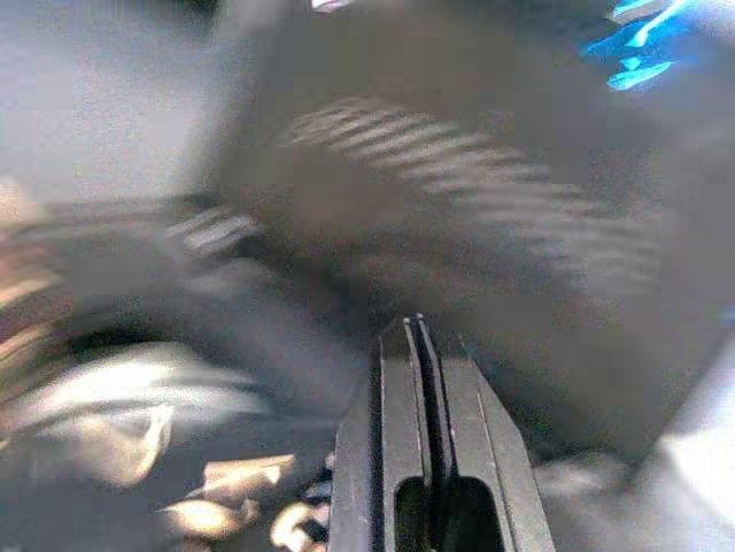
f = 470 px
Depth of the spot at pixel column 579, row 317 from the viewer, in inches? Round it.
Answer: Approximately 13 in.
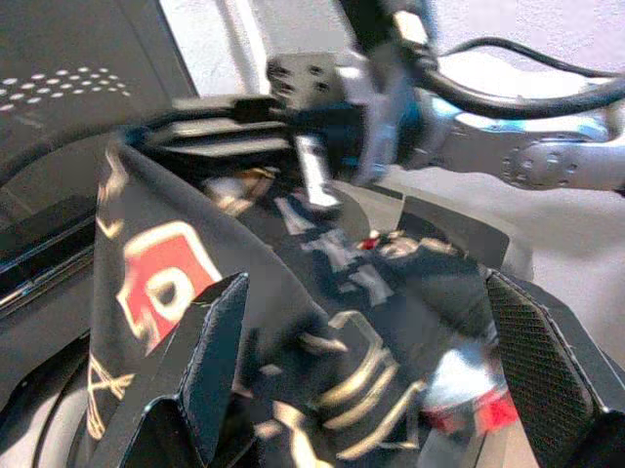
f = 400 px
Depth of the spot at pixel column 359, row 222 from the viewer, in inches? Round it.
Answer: Approximately 16 in.
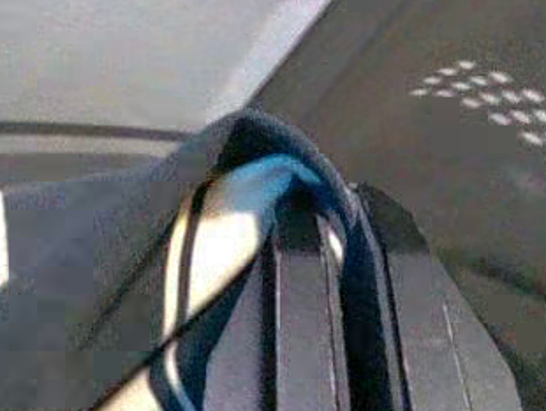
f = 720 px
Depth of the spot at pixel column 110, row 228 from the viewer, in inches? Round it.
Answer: Approximately 4 in.
